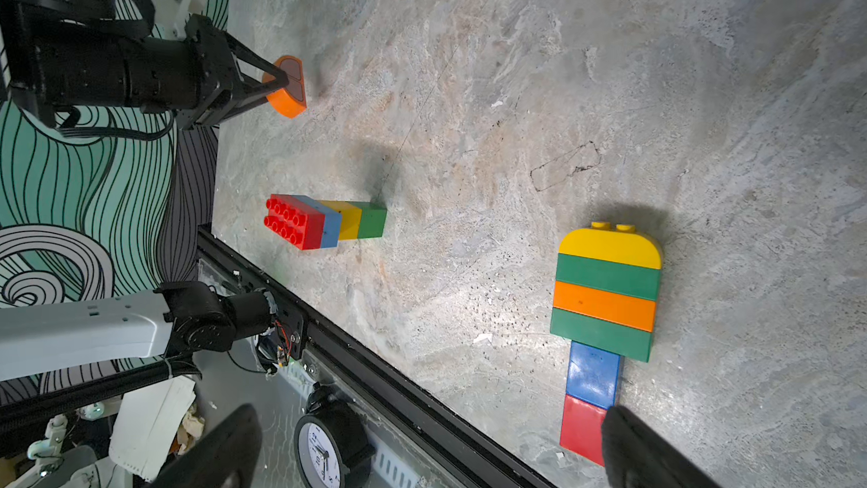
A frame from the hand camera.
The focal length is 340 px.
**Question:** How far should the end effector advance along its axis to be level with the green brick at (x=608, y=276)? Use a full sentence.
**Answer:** The approach depth from the fingertips to the green brick at (x=608, y=276) is about 13.6 centimetres.

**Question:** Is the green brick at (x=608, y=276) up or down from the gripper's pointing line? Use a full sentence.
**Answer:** To aim directly at the green brick at (x=608, y=276), the end effector must shift, in its own frame, down.

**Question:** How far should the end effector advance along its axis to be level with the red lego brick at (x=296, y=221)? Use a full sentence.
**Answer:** The approach depth from the fingertips to the red lego brick at (x=296, y=221) is about 21.4 centimetres.

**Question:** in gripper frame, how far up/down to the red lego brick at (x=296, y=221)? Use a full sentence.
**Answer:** The up/down offset of the red lego brick at (x=296, y=221) from the tool axis, in the end effector's frame, is 4.1 centimetres down.

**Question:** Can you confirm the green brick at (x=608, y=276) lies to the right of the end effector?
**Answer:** Yes

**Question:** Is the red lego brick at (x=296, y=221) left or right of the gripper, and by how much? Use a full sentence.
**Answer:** Seen from the wrist camera, the red lego brick at (x=296, y=221) is offset from the fingertips by 11.7 centimetres left.

